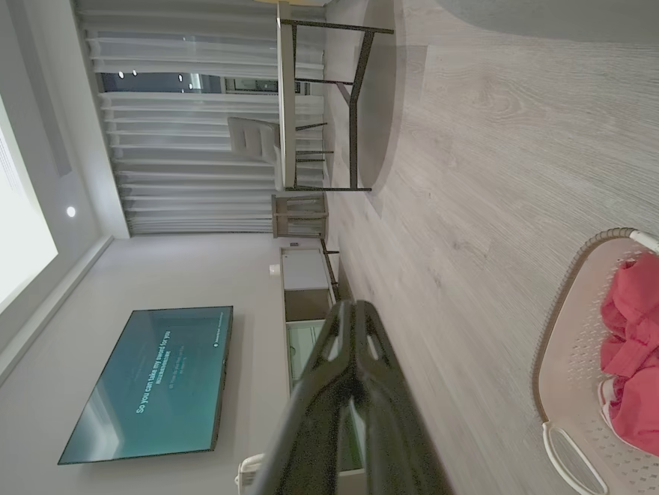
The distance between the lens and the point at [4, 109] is 306 cm.
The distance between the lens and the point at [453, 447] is 111 cm.
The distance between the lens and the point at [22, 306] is 314 cm.
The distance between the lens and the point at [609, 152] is 53 cm.
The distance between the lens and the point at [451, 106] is 103 cm.
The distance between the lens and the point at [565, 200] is 62 cm.
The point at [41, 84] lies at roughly 353 cm from the camera.
